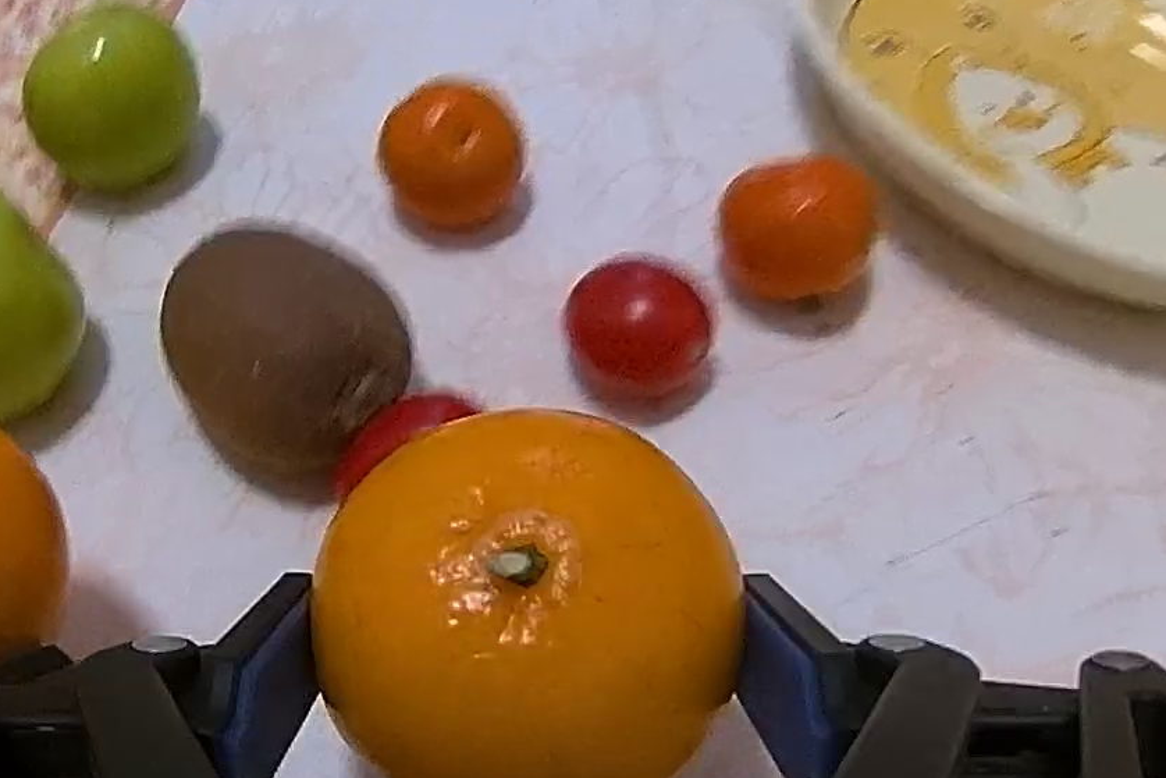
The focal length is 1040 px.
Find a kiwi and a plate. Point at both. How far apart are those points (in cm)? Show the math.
Kiwi: at (283, 343), depth ≈ 20.7 cm
Plate: at (1056, 67), depth ≈ 29.4 cm
Difference in the image plane ≈ 23.8 cm
Depth difference = 29.4 - 20.7 = 8.7 cm
Straight-line distance = √(difference in the image plane² + depth difference²) = √(23.8² + 8.7²) = 25.3 cm
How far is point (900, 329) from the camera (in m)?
0.241
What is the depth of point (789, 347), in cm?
24.0
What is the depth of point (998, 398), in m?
0.227
